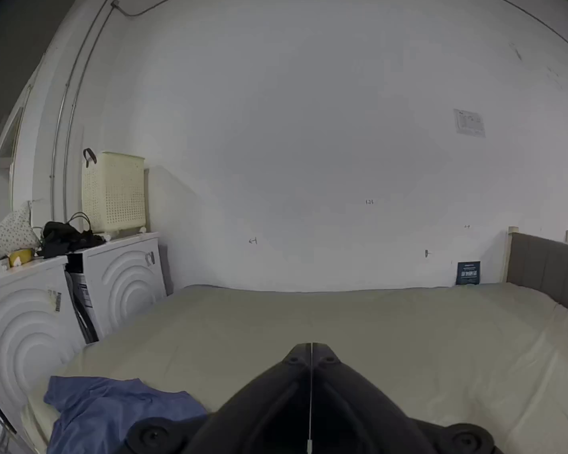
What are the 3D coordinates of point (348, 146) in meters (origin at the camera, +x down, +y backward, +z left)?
(-0.429, -1.116, -0.328)

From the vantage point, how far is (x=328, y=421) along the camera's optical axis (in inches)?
2.64

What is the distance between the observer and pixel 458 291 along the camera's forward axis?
872mm

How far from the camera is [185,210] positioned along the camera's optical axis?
4.394ft

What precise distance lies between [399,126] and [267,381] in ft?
4.284

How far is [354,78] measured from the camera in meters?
1.074

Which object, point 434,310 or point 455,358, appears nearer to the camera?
point 455,358

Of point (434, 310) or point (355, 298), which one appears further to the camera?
point (355, 298)

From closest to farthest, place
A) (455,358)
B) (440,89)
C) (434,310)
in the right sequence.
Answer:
(455,358), (434,310), (440,89)

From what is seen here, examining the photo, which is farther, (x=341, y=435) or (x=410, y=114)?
(x=410, y=114)

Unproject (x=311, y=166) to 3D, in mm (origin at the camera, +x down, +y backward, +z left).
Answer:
(-321, -1163, -140)

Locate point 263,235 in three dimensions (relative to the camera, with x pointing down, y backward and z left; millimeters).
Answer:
(47, -1244, 116)

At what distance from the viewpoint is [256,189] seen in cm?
123.3

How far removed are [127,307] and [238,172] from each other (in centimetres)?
93.3

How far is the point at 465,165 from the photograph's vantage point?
976 millimetres

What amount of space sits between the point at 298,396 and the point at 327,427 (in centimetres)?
2.0

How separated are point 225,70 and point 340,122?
81.8 centimetres

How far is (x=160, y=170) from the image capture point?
1.362 m

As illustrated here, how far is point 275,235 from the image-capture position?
1.228 meters

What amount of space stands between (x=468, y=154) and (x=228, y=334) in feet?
4.933

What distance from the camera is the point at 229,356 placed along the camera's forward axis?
0.588 metres

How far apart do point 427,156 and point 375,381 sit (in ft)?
3.690

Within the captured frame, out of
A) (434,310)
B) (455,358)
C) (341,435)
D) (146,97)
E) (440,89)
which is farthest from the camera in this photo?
(146,97)
